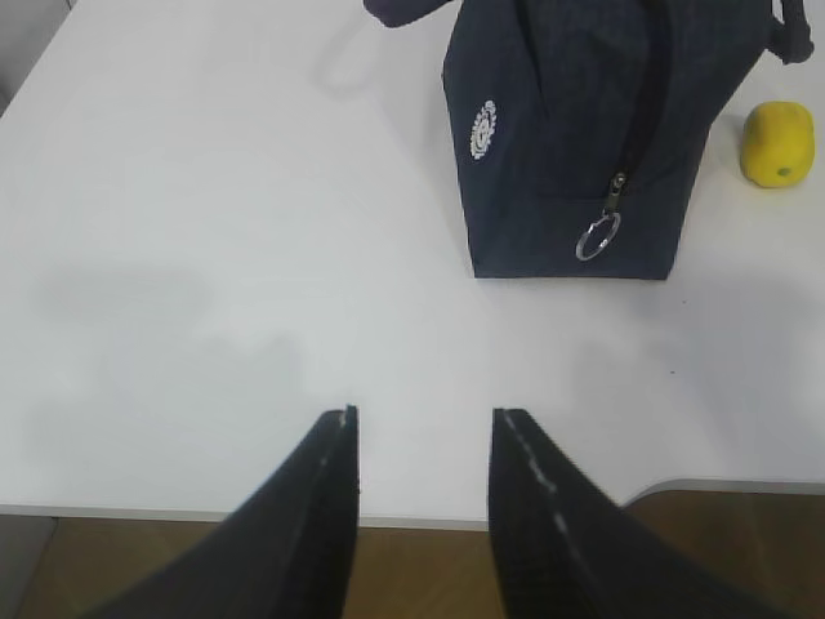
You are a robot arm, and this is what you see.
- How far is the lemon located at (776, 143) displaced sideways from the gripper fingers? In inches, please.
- That's 9.8 in right.
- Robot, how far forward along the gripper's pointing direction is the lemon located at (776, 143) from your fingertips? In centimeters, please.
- Around 35.7 cm forward.
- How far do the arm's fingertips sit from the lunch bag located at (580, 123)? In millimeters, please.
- 258 mm from the fingertips.
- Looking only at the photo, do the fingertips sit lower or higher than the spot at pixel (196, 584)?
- In the photo, the fingertips appear higher than the spot at pixel (196, 584).
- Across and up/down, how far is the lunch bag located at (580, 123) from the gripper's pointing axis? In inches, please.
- Shift 3.3 in right and 1.5 in up.
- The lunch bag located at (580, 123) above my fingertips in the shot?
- Yes.
